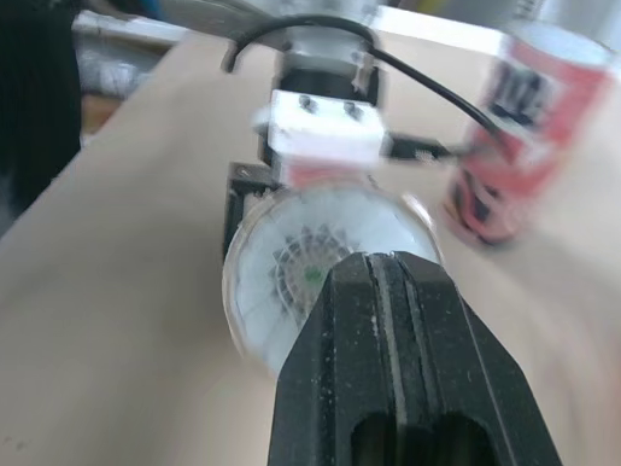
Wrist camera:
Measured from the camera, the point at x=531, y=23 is 283 millimeters away.
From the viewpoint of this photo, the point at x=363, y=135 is 192 millimeters away.
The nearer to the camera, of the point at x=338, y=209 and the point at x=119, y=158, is the point at x=338, y=209.
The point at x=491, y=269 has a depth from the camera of 334 millimeters.
